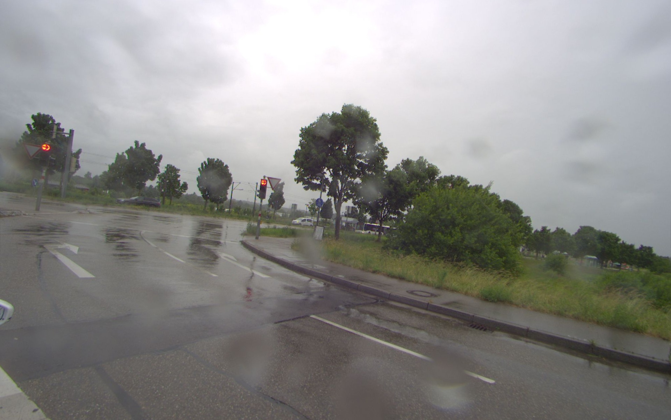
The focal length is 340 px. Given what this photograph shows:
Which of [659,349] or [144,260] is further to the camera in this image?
[144,260]

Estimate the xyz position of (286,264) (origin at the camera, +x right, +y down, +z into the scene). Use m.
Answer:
(-1.74, 1.48, 11.76)

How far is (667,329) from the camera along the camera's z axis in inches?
283

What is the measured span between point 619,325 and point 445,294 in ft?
11.9

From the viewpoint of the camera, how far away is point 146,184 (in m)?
51.5

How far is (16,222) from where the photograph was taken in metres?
11.9

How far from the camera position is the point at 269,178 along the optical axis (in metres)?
20.6

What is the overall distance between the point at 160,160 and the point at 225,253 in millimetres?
46001

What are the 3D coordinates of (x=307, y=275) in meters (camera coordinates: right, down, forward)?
(-0.88, 1.59, 10.14)

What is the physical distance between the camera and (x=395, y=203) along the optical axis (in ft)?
110

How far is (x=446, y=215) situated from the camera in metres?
19.6

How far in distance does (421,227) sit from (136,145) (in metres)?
47.0

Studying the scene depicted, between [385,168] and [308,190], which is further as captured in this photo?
[308,190]

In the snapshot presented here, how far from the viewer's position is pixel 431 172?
125ft

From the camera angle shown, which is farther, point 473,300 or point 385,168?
point 385,168

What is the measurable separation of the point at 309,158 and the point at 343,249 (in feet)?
34.2

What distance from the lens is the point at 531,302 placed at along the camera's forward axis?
28.6 feet

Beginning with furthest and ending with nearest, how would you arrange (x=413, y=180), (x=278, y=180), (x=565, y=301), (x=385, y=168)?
(x=413, y=180)
(x=385, y=168)
(x=278, y=180)
(x=565, y=301)

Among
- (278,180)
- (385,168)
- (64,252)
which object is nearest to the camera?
(64,252)

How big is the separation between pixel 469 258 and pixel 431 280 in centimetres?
956

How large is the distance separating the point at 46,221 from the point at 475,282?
16.3 meters

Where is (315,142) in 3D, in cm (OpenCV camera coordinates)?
(-146, -509, 2375)

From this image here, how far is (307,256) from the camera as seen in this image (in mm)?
14146
